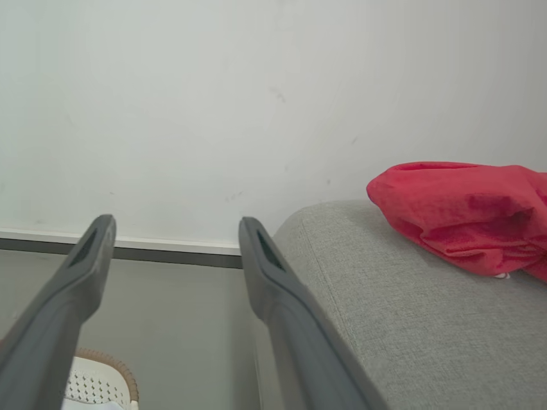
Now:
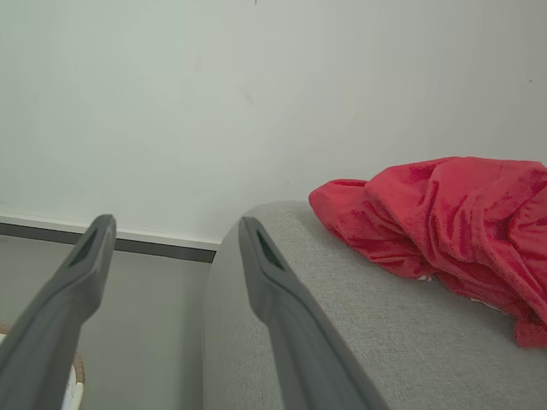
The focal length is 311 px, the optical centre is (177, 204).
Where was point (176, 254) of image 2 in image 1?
[214, 262]
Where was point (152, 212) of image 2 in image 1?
[187, 221]
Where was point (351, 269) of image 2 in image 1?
[417, 270]
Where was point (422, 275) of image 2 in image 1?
[502, 272]
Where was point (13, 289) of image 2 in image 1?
hidden
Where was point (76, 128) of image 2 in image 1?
[107, 143]
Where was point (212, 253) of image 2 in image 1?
hidden
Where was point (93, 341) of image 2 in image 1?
[138, 355]
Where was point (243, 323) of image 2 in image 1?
hidden
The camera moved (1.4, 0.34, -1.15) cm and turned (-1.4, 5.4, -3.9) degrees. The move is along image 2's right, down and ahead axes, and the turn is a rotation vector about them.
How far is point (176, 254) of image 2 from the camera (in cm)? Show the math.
In image 1: (214, 262)
Lens distortion: small
Corrected for the turn = (214, 262) rotated by (1.4, -5.4, 3.9) degrees = (181, 255)
Disparity in x = 181 - 176 = 5 px, too small to triangulate
Depth by eye ≈ 82.4 cm
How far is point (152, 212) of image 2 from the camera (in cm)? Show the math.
In image 1: (187, 221)
Lens distortion: small
Corrected for the turn = (187, 221) rotated by (1.4, -5.4, 3.9) degrees = (157, 213)
Disparity in x = 157 - 152 = 5 px, too small to triangulate
Depth by eye ≈ 76.9 cm
